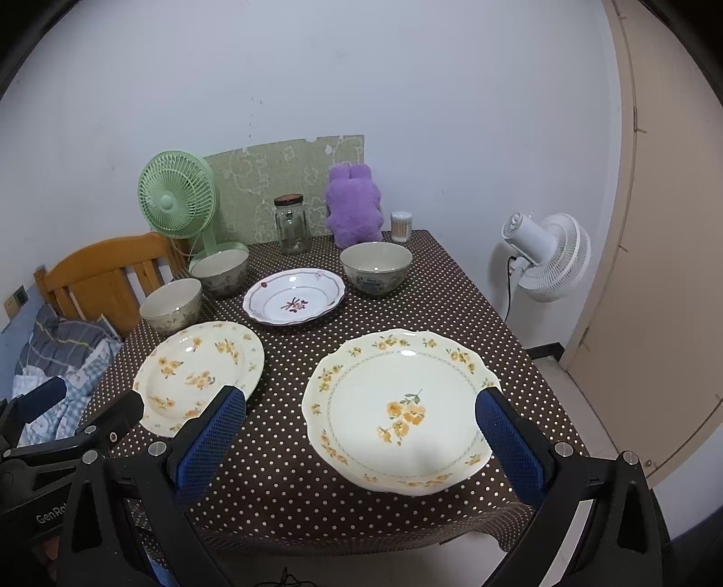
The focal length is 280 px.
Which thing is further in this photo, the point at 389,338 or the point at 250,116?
the point at 250,116

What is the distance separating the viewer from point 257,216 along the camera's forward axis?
0.719 m

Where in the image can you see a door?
(669, 271)

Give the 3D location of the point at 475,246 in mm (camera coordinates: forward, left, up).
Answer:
(848, -382, 204)

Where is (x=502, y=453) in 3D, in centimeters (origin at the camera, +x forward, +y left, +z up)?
(8.0, -5.1, -5.1)

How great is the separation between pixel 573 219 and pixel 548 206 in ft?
0.733

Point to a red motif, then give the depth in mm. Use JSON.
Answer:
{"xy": [295, 305], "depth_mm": 471}

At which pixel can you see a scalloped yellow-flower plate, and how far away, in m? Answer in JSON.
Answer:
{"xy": [402, 406], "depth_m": 0.296}

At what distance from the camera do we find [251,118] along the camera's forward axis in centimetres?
56.0

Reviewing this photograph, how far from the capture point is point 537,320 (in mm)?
1086

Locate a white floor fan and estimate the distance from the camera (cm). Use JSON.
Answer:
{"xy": [546, 258], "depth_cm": 65.3}

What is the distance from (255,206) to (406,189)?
1.400ft

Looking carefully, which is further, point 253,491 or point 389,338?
point 389,338

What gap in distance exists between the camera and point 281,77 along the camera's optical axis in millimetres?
506

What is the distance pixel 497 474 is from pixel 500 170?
820 millimetres

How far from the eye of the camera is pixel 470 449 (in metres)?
0.231

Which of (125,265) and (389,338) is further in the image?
(125,265)

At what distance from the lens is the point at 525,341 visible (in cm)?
115.6

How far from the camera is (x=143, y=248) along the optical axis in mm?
670

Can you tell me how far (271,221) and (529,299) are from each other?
3.339 feet

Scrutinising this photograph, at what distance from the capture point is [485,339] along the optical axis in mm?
388
